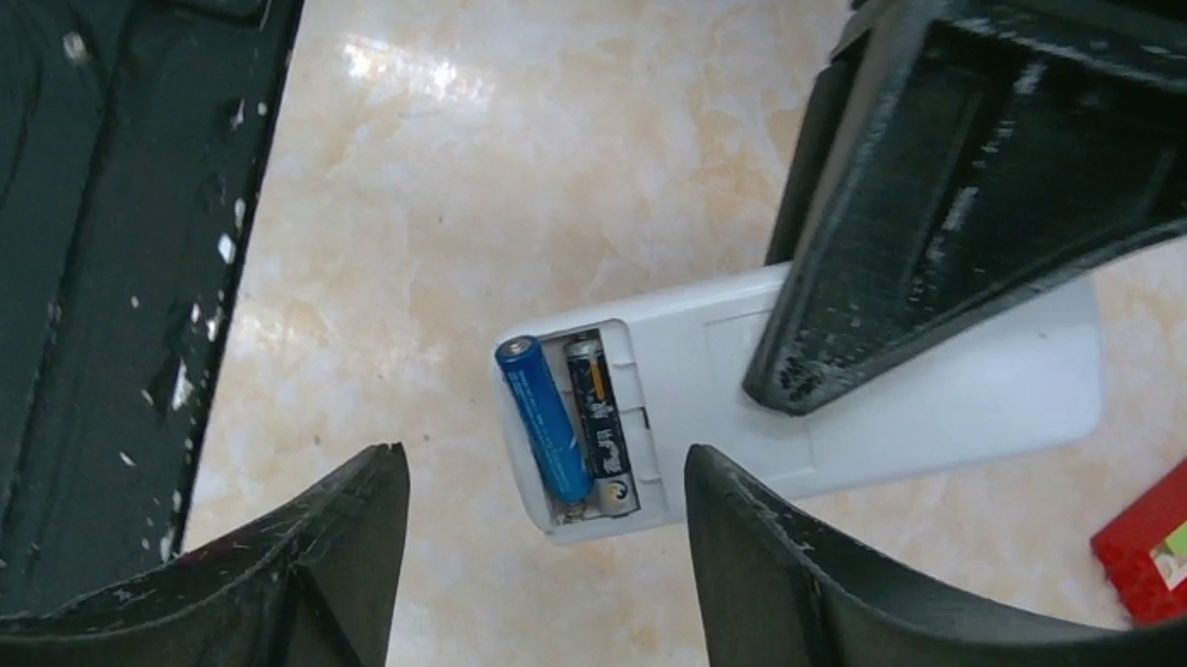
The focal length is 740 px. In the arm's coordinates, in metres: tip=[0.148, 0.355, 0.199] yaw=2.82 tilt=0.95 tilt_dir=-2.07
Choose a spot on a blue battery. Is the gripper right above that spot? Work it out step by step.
Blue battery: pixel (543, 419)
Spot straight below the gripper: (517, 454)
Gap right in the image ≈ 0.004 m
Gap up in the image ≈ 0.009 m
Image right, in the arm's axes = (cos(yaw), sin(yaw)) = (cos(2.82), sin(2.82)) = (-0.949, 0.316)
Image up, in the arm's axes = (-sin(yaw), cos(yaw)) = (-0.316, -0.949)
Move = gap right * image right + gap up * image up = 0.004 * (-0.949, 0.316) + 0.009 * (-0.316, -0.949) = (-0.007, -0.007) m
Goal = tip + move = (0.148, 0.355) + (-0.007, -0.007) = (0.141, 0.348) m
Distance to move = sqrt((-0.007)^2 + (-0.007)^2) = 0.010 m
Lined up (within 0.02 m)? 0.010 < 0.02, so yes
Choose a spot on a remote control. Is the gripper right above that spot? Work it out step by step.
Remote control: pixel (931, 394)
Spot straight below the gripper: (517, 454)
Gap right in the image ≈ 0.083 m
Gap up in the image ≈ 0.015 m
Image right, in the arm's axes = (cos(yaw), sin(yaw)) = (cos(2.82), sin(2.82)) = (-0.949, 0.316)
Image up, in the arm's axes = (-sin(yaw), cos(yaw)) = (-0.316, -0.949)
Move = gap right * image right + gap up * image up = 0.083 * (-0.949, 0.316) + 0.015 * (-0.316, -0.949) = (-0.084, 0.012) m
Goal = tip + move = (0.148, 0.355) + (-0.084, 0.012) = (0.064, 0.367) m
Distance to move = sqrt((-0.084)^2 + 0.012^2) = 0.085 m
Lined up (within 0.02 m)? 0.085 >= 0.02, so no
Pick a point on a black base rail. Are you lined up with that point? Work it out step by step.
Black base rail: pixel (59, 253)
Spot straight below the gripper: (517, 454)
Gap right in the image ≈ -0.157 m
Gap up in the image ≈ 0.072 m
Image right, in the arm's axes = (cos(yaw), sin(yaw)) = (cos(2.82), sin(2.82)) = (-0.949, 0.316)
Image up, in the arm's axes = (-sin(yaw), cos(yaw)) = (-0.316, -0.949)
Move = gap right * image right + gap up * image up = -0.157 * (-0.949, 0.316) + 0.072 * (-0.316, -0.949) = (0.126, -0.118) m
Goal = tip + move = (0.148, 0.355) + (0.126, -0.118) = (0.274, 0.237) m
Distance to move = sqrt(0.126^2 + (-0.118)^2) = 0.173 m
Lined up (within 0.02 m)? 0.173 >= 0.02, so no
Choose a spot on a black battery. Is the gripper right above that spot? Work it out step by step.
Black battery: pixel (597, 424)
Spot straight below the gripper: (517, 454)
Gap right in the image ≈ 0.017 m
Gap up in the image ≈ 0.008 m
Image right, in the arm's axes = (cos(yaw), sin(yaw)) = (cos(2.82), sin(2.82)) = (-0.949, 0.316)
Image up, in the arm's axes = (-sin(yaw), cos(yaw)) = (-0.316, -0.949)
Move = gap right * image right + gap up * image up = 0.017 * (-0.949, 0.316) + 0.008 * (-0.316, -0.949) = (-0.019, -0.002) m
Goal = tip + move = (0.148, 0.355) + (-0.019, -0.002) = (0.129, 0.353) m
Distance to move = sqrt((-0.019)^2 + (-0.002)^2) = 0.019 m
Lined up (within 0.02 m)? 0.019 < 0.02, so yes
